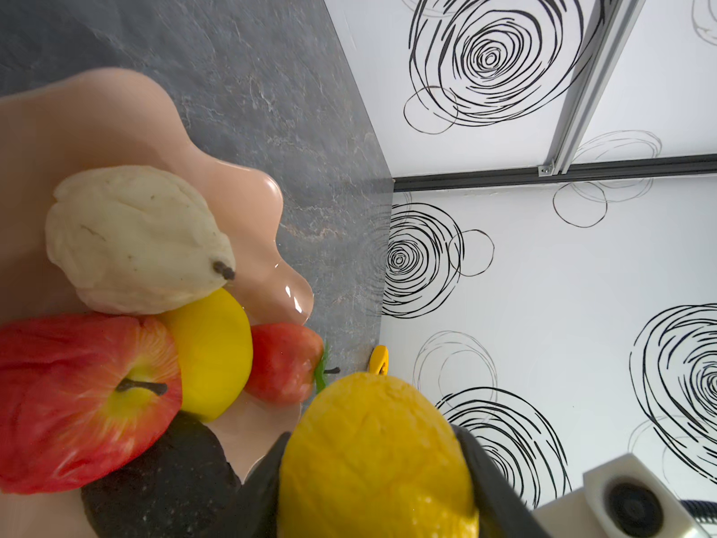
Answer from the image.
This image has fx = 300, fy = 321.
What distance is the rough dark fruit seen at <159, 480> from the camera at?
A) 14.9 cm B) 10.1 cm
A) 14.9 cm
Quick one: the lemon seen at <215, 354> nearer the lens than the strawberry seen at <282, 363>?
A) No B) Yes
B) Yes
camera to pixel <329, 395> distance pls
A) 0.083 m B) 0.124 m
A) 0.083 m
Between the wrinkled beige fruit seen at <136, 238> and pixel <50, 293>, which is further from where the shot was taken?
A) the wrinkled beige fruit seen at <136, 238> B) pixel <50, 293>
B) pixel <50, 293>
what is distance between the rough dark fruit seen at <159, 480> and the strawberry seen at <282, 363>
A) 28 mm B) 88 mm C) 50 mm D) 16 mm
B) 88 mm
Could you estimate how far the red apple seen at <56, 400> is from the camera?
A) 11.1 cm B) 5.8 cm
A) 11.1 cm
